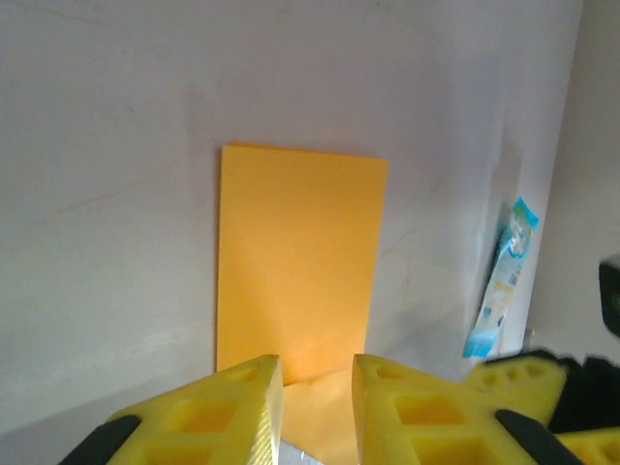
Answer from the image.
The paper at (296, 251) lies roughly 0.08 meters from the fingertips.
